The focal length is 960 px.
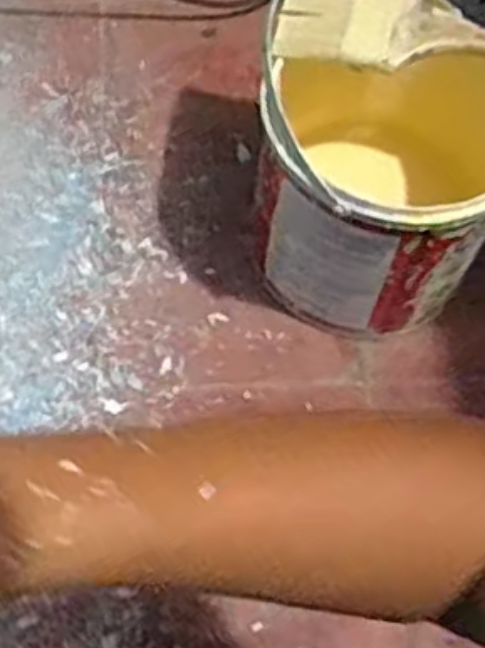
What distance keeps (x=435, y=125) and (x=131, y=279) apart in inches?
10.55

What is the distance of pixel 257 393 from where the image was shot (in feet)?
2.454

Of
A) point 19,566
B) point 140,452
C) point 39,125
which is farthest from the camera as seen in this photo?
point 39,125

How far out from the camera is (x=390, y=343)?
757 mm

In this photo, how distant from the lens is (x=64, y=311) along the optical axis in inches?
29.98

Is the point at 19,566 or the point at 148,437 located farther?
the point at 148,437

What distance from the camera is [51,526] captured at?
0.248 meters

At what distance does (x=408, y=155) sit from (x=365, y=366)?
6.93 inches

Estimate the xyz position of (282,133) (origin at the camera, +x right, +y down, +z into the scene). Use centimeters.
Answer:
(2.6, -12.3, 61.9)

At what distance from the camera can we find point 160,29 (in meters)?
0.890

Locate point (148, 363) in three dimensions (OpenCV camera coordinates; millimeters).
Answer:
(-73, 30, 749)

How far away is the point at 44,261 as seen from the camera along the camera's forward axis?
0.779 meters

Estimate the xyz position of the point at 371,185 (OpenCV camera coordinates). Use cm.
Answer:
(11.0, -11.8, 82.7)

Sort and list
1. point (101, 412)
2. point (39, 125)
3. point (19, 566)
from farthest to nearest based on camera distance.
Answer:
point (39, 125), point (101, 412), point (19, 566)

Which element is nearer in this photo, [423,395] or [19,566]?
[19,566]

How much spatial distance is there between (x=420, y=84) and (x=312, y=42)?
0.110 meters

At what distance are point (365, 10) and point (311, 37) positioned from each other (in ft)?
0.147

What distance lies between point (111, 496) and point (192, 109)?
638 millimetres

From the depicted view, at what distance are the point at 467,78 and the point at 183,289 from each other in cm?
27.0

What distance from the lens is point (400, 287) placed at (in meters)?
0.699

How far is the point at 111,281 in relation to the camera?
2.553 ft

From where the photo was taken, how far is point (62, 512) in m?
0.252

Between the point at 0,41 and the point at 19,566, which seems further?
the point at 0,41
